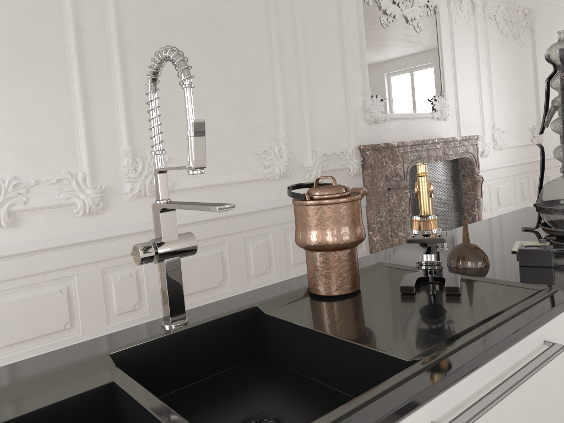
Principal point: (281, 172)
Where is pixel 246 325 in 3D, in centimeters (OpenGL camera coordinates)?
(-8, -35, -110)

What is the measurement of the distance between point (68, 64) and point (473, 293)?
2.96 meters

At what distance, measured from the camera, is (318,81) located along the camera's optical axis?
182 inches

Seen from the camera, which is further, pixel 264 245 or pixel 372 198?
pixel 372 198

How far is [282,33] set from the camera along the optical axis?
4.35 m

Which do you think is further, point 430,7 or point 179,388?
point 430,7

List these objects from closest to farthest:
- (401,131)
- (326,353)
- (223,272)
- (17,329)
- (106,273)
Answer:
(326,353), (17,329), (106,273), (223,272), (401,131)

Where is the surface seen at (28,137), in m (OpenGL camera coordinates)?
(-1.58, 0.22, -3.03)

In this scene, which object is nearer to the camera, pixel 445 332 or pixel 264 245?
pixel 445 332

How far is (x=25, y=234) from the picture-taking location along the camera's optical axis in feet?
9.86

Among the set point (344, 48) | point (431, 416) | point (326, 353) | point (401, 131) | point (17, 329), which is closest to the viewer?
point (431, 416)

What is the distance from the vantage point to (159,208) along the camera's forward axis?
1020mm

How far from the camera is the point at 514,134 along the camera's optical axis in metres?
7.06

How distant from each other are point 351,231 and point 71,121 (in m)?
2.62

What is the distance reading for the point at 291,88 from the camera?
14.4 feet

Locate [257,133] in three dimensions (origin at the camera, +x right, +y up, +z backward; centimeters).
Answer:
(-21, 33, -415)

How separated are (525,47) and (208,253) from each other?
20.0 feet

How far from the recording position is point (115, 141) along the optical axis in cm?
337

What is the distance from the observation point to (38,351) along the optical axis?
303cm

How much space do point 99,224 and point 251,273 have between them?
1344mm

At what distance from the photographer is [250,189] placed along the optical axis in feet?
13.4

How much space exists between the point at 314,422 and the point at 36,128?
9.76ft

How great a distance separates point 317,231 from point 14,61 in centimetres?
267
